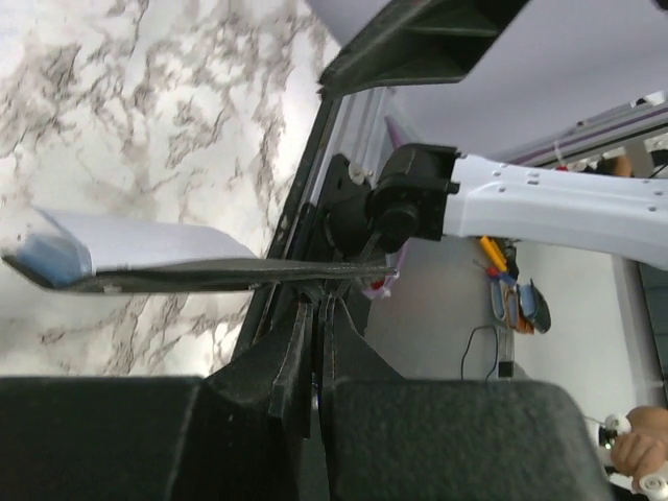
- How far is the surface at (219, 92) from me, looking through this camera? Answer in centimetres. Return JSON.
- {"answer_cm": 37.9}
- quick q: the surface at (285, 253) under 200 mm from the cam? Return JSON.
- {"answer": false}
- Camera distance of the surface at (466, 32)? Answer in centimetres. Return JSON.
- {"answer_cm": 15.4}
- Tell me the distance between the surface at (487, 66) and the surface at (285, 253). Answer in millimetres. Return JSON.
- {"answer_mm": 407}
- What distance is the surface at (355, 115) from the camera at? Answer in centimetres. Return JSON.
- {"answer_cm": 55.4}
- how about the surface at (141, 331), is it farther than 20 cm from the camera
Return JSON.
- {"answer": true}
